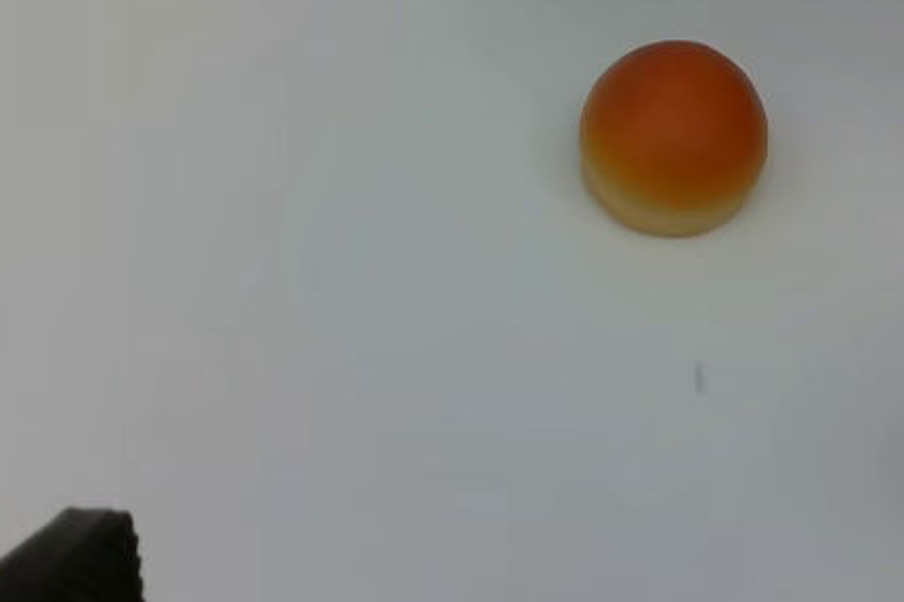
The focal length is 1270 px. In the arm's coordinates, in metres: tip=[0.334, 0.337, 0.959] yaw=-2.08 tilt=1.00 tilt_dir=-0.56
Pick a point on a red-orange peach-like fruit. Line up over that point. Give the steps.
Red-orange peach-like fruit: pixel (674, 133)
Spot straight below the gripper: below the image
Error right in the image ≈ 0.067 m
Error up in the image ≈ 0.220 m
Image right, in the arm's axes = (cos(yaw), sin(yaw)) = (cos(-2.08), sin(-2.08)) = (-0.487, -0.873)
Image up, in the arm's axes = (-sin(yaw), cos(yaw)) = (0.873, -0.487)
Move = error right × image right + error up × image up = 0.067 × (-0.487, -0.873) + 0.220 × (0.873, -0.487) = (0.159, -0.166) m
Target = tip + move = (0.334, 0.337) + (0.159, -0.166) = (0.493, 0.171) m
Distance to move = √(0.159² + (-0.166)²) = 0.230 m
Lined up already (within 0.02 m)? 0.230 ≥ 0.02, so no
